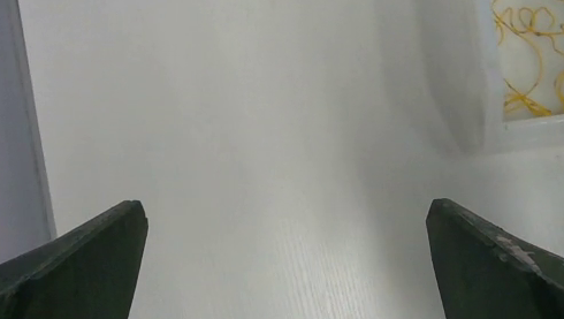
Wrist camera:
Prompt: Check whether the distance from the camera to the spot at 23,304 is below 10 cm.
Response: Yes.

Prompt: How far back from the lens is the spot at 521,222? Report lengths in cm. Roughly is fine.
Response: Looks like 39 cm.

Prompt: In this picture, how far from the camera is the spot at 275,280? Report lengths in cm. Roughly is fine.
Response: Looks like 42 cm.

